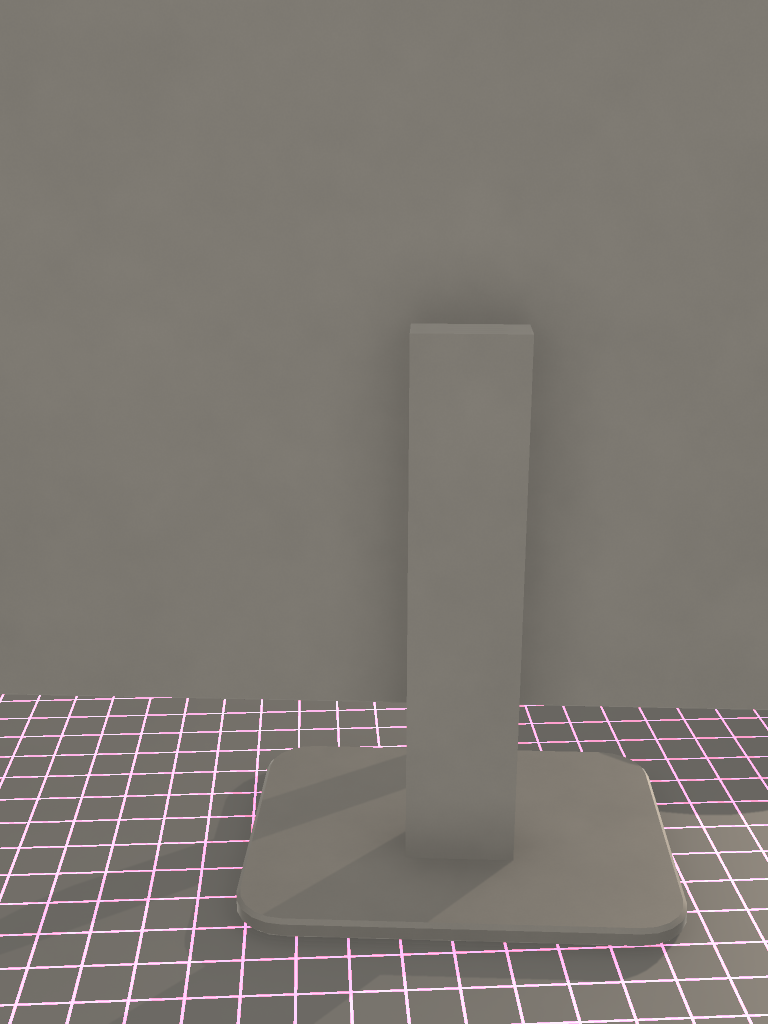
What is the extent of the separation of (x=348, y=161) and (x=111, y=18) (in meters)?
0.119

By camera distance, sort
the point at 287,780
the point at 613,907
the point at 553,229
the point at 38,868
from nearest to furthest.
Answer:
the point at 553,229
the point at 613,907
the point at 38,868
the point at 287,780

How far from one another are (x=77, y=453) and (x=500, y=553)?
0.210 m

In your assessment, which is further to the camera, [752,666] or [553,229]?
[752,666]

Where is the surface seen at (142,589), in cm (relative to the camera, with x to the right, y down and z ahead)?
(-12.1, 3.9, 63.6)

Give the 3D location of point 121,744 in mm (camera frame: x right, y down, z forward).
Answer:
(-161, 143, 780)

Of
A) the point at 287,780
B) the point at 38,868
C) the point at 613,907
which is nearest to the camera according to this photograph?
the point at 613,907

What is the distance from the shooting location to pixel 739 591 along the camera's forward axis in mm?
623

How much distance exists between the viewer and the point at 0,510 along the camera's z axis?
0.625m

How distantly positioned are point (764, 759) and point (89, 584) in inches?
16.28

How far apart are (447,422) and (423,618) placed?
9.7 centimetres

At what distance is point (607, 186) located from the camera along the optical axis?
0.564 m

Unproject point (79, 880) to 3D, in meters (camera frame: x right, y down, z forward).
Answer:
(-0.155, 0.188, 0.646)

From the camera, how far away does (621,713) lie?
0.819 metres

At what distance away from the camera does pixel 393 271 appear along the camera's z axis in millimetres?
580

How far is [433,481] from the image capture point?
1.915ft

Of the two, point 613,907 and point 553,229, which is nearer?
point 553,229

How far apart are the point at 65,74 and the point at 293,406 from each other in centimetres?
17.8

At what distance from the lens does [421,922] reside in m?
0.598

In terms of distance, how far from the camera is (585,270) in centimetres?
57.7

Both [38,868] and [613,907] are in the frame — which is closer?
[613,907]

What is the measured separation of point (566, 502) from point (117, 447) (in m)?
0.219

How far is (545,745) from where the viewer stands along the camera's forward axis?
2.556ft
